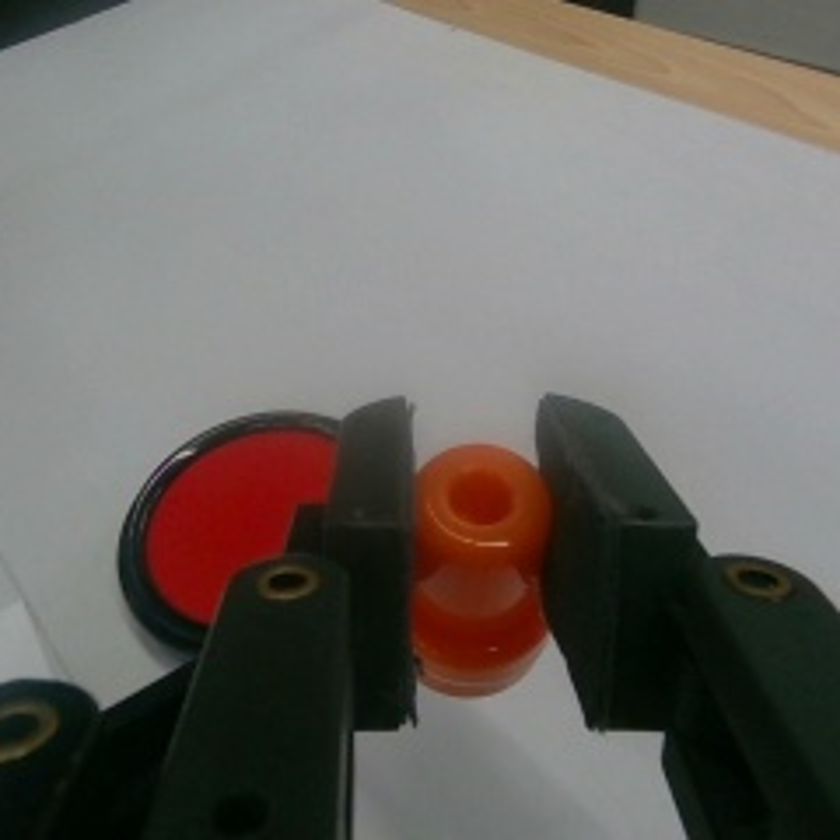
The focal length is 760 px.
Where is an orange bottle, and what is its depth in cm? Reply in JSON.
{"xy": [484, 505], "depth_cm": 9.4}
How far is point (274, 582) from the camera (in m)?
0.071
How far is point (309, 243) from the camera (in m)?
0.272
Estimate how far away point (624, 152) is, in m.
0.293
